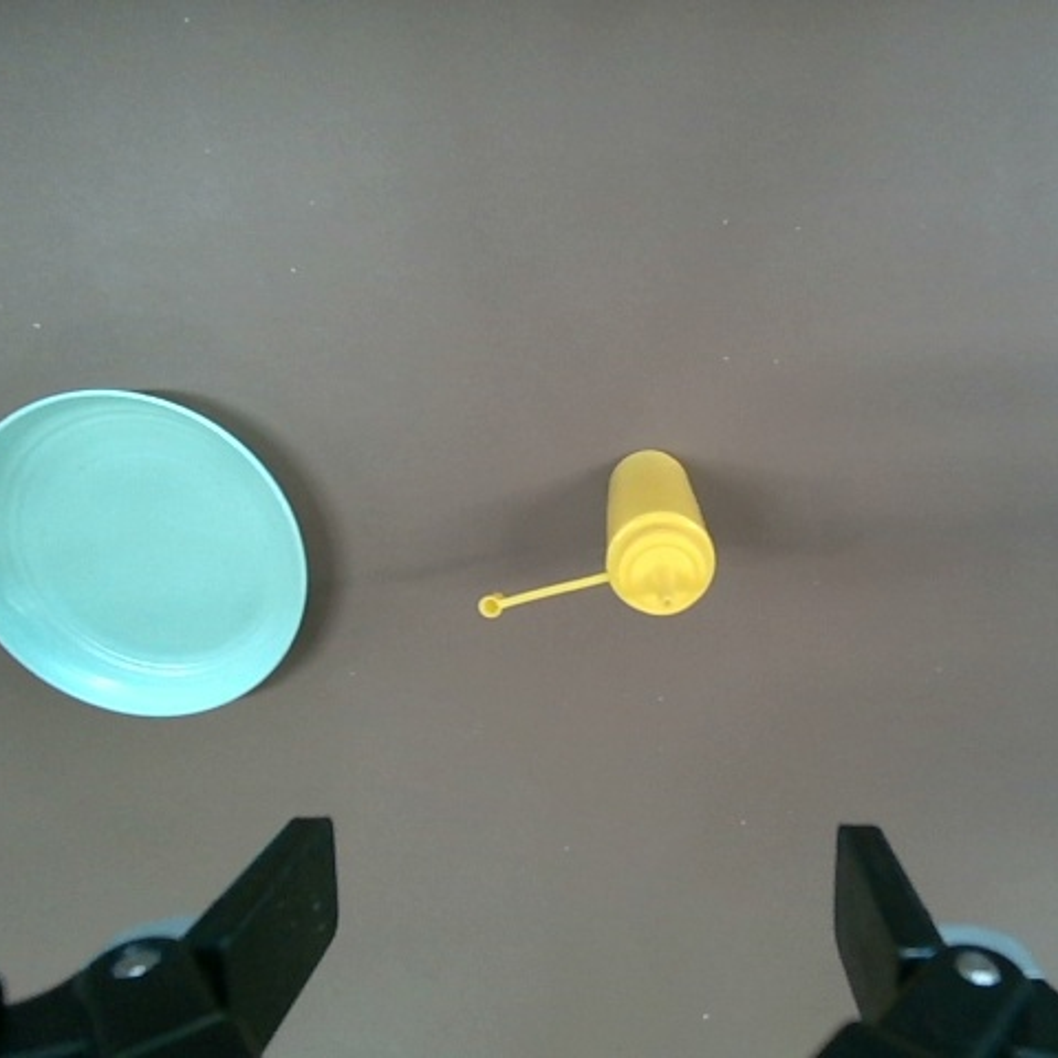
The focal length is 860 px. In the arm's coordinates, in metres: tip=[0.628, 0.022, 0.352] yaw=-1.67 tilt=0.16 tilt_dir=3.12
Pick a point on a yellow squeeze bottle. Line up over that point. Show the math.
Yellow squeeze bottle: at (660, 560)
Going straight down, the gripper lands at: (613, 527)
Offset right in the picture ≈ 0.020 m
Offset up in the picture ≈ -0.007 m
Picture right, in the arm's axes = (cos(yaw), sin(yaw)) = (cos(-1.67), sin(-1.67)) = (-0.099, -0.995)
Picture up, in the arm's axes = (-sin(yaw), cos(yaw)) = (0.995, -0.099)
Move = offset right × picture right + offset up × picture up = 0.020 × (-0.099, -0.995) + (-0.007) × (0.995, -0.099) = (-0.009, -0.019) m
New position = tip + move = (0.628, 0.022) + (-0.009, -0.019) = (0.619, 0.003) m
Distance to move = √((-0.009)² + (-0.019)²) = 0.021 m
Lined up before the move (within 0.02 m)? 0.021 ≥ 0.02, so no
